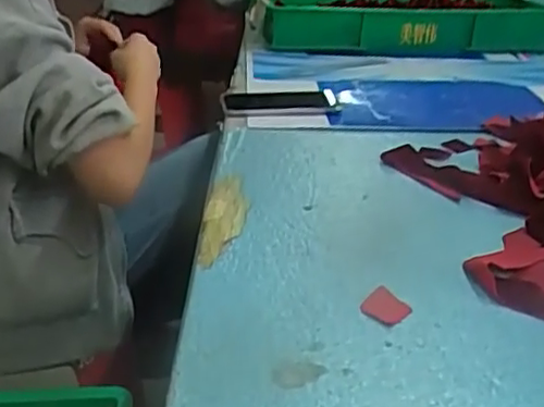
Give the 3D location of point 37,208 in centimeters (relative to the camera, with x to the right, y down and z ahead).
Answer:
(-26.6, 0.6, 77.9)

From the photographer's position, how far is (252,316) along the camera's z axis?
1.672 ft

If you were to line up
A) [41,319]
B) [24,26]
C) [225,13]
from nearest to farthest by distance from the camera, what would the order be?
[24,26] < [41,319] < [225,13]

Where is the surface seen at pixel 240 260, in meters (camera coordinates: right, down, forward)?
(-0.026, 0.048, 0.577)

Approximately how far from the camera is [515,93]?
105.2 cm

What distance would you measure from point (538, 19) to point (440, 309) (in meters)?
0.867

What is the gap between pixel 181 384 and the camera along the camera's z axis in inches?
17.11

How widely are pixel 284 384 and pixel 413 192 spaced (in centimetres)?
33.4

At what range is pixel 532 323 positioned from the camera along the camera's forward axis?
510 millimetres

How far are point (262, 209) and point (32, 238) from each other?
322mm

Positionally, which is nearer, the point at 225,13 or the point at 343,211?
the point at 343,211

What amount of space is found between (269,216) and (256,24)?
65.1 cm

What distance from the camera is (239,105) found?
0.933 m

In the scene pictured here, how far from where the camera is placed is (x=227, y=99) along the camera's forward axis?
92.5 cm

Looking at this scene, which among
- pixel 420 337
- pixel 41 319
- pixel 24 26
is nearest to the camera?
pixel 420 337

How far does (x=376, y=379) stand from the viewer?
0.448 m

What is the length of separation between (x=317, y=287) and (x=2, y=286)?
430 millimetres

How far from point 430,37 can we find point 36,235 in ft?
2.466

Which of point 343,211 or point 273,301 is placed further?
point 343,211

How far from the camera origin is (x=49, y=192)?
0.753 metres

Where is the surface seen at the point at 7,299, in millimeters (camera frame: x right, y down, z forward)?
(-310, 113, 804)

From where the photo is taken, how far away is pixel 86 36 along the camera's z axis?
3.114 ft
